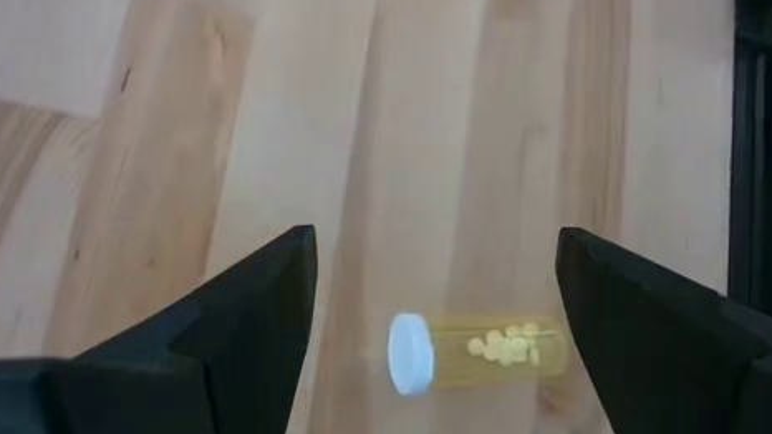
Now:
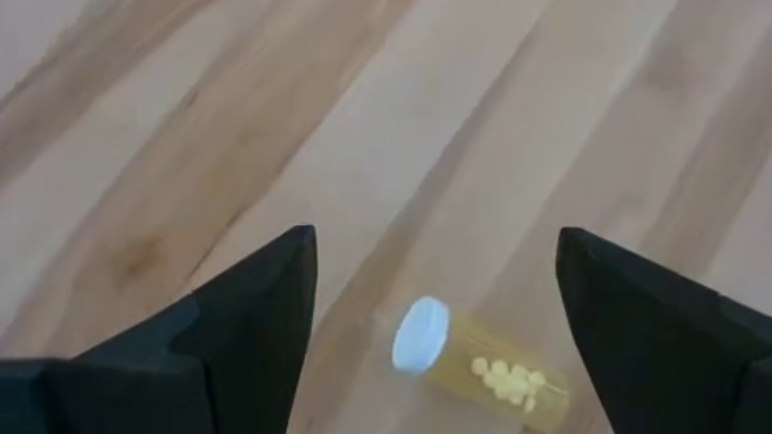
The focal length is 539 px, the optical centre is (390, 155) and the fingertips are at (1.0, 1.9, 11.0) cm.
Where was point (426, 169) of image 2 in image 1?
[341, 196]
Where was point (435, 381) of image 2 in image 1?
[443, 384]
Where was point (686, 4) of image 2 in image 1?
out of view
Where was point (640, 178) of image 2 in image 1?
[532, 104]
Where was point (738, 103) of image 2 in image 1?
out of view
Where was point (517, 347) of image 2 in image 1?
[500, 312]
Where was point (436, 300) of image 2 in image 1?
[408, 314]
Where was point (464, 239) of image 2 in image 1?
[407, 243]
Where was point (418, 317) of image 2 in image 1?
[399, 338]
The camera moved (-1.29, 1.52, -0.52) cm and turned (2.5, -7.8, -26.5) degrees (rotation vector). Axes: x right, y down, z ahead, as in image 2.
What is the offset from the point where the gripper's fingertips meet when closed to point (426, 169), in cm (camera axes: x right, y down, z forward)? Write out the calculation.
In image 1: (341, 196)
Lens distortion: small
With the camera's turn undone = (341, 196) rotated by (-2.5, 7.8, 26.5) degrees = (393, 209)
Disparity in y = 209 - 169 = 40 px
Pixels from centre = 209 - 155 = 54 px
Depth = (focal length · move down - pixels from centre · move ahead) / disparity = (539 · 1.52 - 54 · (-0.52)) / 40 = (819.28 - (-28.08)) / 40 = 847.36 / 40 = 21.2 cm
Right of the camera = (x - centre x) · depth / focal length = (426 - 390) · 21.2 / 539 = 1.4 cm
Down from the camera = (y - centre y) · depth / focal length = (169 - 155) · 21.2 / 539 = 0.6 cm
Offset = (right, down, depth) - fingertips = (1.4, 0.6, 21.2) - (1.0, 1.9, 11.0) = (0.4, -1.3, 10.2) cm
Between the fingers? no
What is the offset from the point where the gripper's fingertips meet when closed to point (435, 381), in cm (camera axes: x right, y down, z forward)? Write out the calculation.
In image 1: (443, 384)
Lens distortion: small
With the camera's turn undone = (443, 384) rotated by (-2.5, 7.8, 26.5) degrees = (400, 430)
Disparity in y = 430 - 381 = 49 px
Pixels from centre = 430 - 155 = 275 px
Depth = (focal length · move down - pixels from centre · move ahead) / disparity = (539 · 1.52 - 275 · (-0.52)) / 49 = (819.28 - (-143)) / 49 = 962.28 / 49 = 19.6 cm
Right of the camera = (x - centre x) · depth / focal length = (435 - 390) · 19.6 / 539 = 1.6 cm
Down from the camera = (y - centre y) · depth / focal length = (381 - 155) · 19.6 / 539 = 8.2 cm
Offset = (right, down, depth) - fingertips = (1.6, 8.2, 19.6) - (1.0, 1.9, 11.0) = (0.6, 6.3, 8.6) cm
Between the fingers? no
